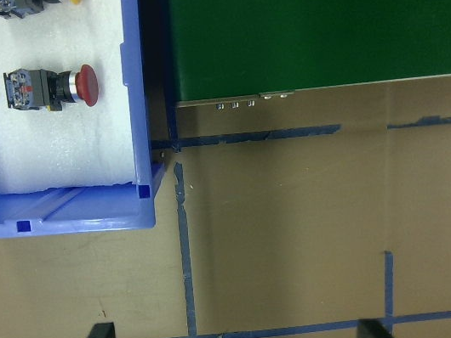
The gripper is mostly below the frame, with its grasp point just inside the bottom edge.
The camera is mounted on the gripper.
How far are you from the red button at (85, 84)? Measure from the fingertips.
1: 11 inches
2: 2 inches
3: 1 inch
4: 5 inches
1
